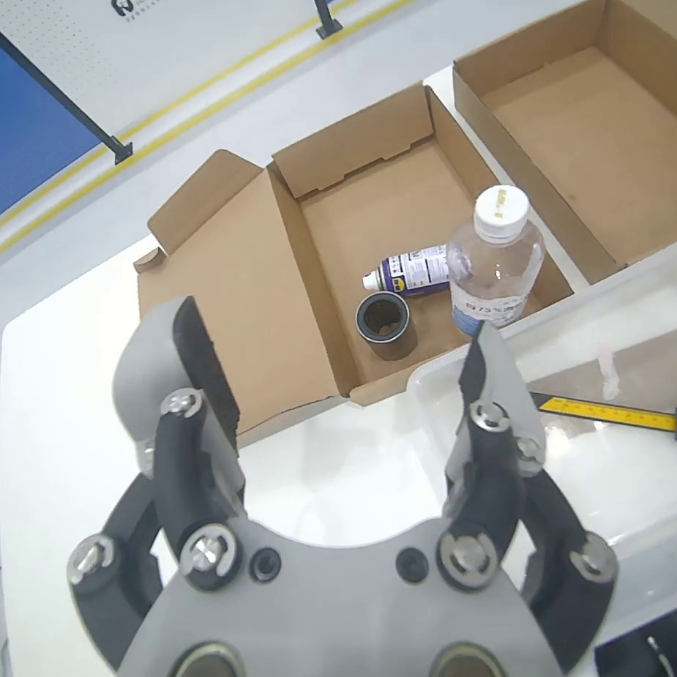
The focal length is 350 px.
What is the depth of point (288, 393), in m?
0.34
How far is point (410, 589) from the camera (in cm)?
5.6
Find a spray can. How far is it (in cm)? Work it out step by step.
Position in the image: (412, 274)
Edges: (401, 254), (411, 295)
Apparent size = √((411 − 401)² + (295 − 254)²) = 42 px
Physical size ≈ 4.4 cm
Depth = focal length × physical size ÷ apparent size = 350 × 4.4 ÷ 42 = 36.7 cm
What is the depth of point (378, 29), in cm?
182.5
